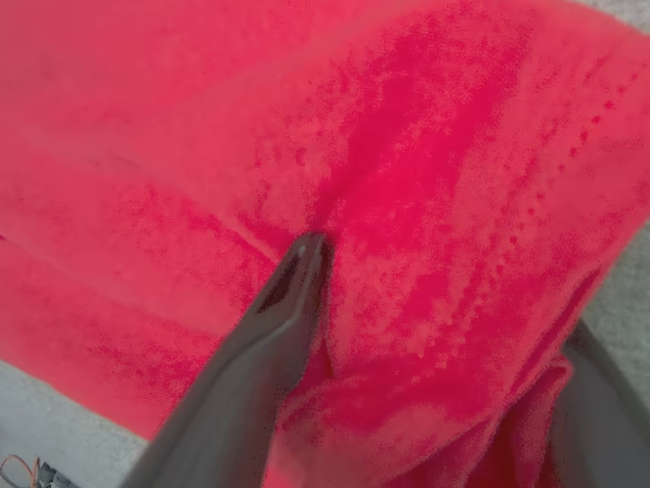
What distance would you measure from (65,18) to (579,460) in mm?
172

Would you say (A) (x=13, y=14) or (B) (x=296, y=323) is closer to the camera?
(B) (x=296, y=323)

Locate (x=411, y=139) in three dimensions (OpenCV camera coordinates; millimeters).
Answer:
(17, -20, 91)

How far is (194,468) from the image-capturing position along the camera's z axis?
66 mm

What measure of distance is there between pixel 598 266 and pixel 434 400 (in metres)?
0.039

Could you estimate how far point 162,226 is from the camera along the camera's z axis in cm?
13.8

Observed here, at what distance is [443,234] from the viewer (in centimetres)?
8.9

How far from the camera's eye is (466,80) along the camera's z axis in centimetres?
8.2

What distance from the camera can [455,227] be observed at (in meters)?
0.087

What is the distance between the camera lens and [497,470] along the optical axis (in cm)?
9.0

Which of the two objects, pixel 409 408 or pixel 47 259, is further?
pixel 47 259

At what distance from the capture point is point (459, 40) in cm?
8.0

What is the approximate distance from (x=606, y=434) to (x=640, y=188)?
0.120 ft

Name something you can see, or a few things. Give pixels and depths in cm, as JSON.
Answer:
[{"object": "garment", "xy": [159, 98], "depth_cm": 13.1}]

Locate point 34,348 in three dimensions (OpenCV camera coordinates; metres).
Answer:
(-0.096, 0.034, 0.175)

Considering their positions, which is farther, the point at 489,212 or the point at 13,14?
the point at 13,14

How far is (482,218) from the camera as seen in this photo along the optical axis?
8.4 cm

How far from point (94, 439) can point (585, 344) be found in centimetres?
20.1
